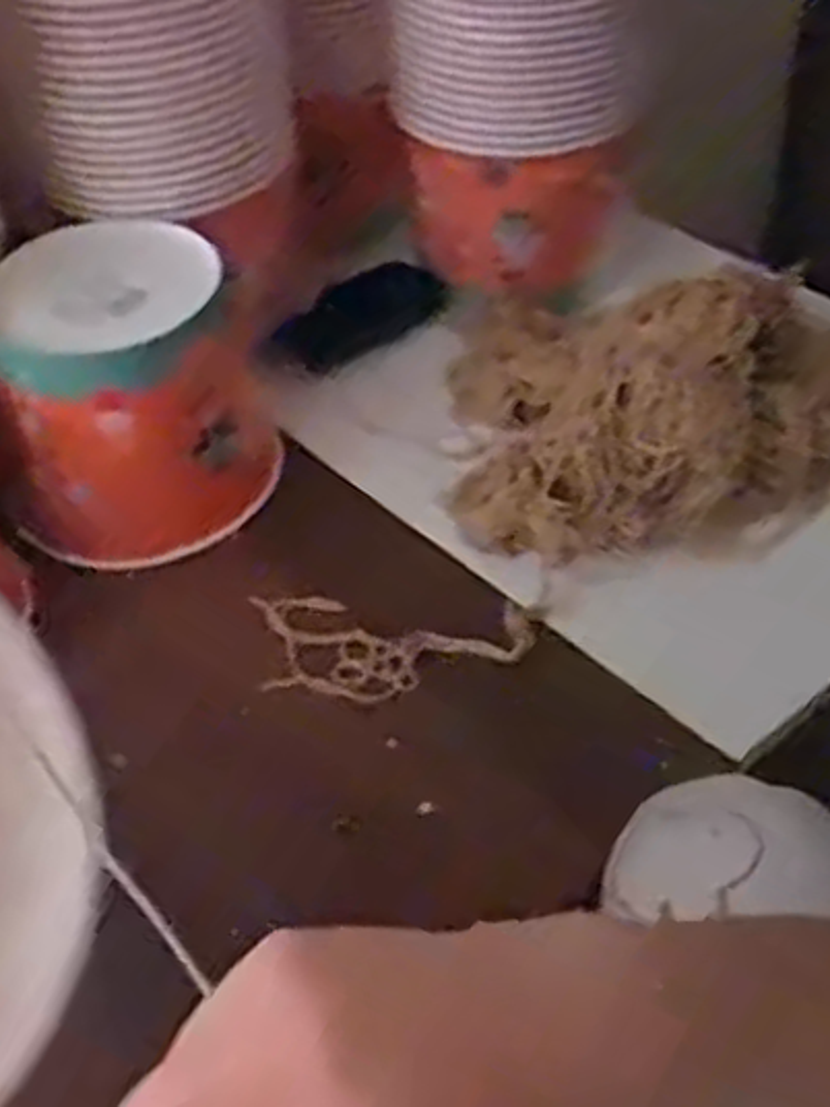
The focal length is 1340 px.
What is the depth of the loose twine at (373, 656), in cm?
69.3
